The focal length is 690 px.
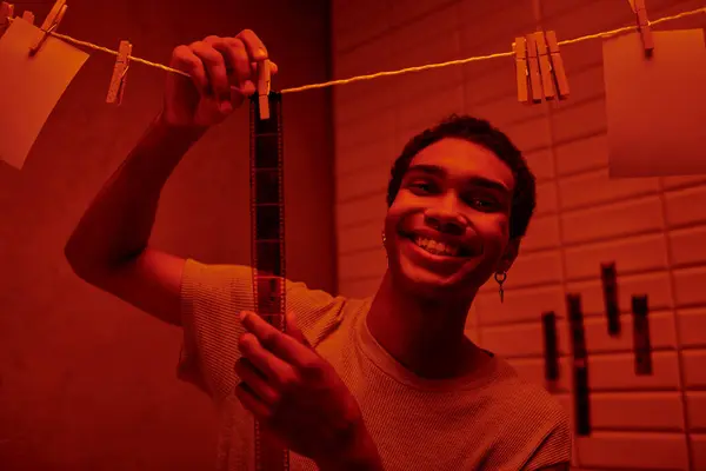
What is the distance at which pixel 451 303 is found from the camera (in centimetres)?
96

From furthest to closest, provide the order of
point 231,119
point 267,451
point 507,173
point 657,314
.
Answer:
point 231,119 > point 657,314 > point 507,173 > point 267,451

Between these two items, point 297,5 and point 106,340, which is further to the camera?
point 297,5

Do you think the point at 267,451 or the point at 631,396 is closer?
the point at 267,451

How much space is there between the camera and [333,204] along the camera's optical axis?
1.72m

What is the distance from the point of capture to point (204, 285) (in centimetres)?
95

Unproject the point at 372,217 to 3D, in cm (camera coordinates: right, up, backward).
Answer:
(5, 4, -163)

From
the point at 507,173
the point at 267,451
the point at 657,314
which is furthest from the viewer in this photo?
the point at 657,314

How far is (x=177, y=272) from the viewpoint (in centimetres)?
96

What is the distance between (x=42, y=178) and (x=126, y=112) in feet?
0.68

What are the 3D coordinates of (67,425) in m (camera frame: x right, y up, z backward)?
(-0.50, -0.33, -1.21)

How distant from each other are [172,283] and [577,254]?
764 mm

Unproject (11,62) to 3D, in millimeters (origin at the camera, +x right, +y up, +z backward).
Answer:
(-358, 181, -727)

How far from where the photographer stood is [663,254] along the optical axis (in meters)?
1.22

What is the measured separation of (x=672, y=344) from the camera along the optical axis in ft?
3.93

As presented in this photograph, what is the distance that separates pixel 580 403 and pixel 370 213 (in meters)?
0.64

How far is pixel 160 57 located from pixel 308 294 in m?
0.67

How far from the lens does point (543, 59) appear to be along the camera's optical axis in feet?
2.57

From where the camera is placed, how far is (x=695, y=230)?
3.91 ft

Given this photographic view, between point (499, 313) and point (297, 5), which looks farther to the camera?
point (297, 5)

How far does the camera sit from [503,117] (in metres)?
1.45

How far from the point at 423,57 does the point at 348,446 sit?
1.11m

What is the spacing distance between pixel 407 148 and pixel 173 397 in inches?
25.9
